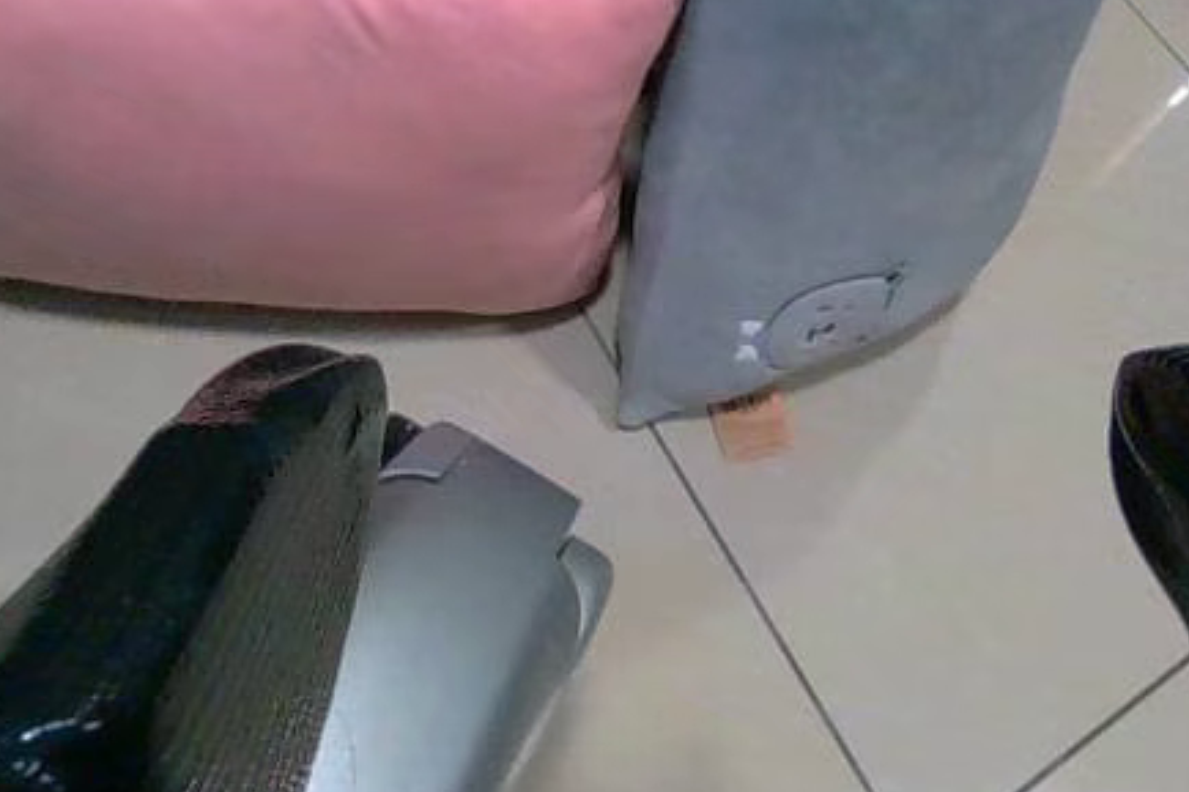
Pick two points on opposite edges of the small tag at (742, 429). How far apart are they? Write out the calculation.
Actual size ≈ 4.6 cm
Edges: (715, 437), (790, 418)
Apparent size = √((790 − 715)² + (437 − 418)²) = 77 px
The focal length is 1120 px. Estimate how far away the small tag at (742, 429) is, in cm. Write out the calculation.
Distance = focal length × actual size / apparent size = 1120 × 4.6 / 77 = 66.9 cm
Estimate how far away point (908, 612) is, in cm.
61.1
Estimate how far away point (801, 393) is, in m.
0.65
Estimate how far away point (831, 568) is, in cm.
60.8
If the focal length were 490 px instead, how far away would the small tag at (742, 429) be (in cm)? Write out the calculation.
Distance = focal length × actual size / apparent size = 490 × 4.6 / 77 = 29.3 cm
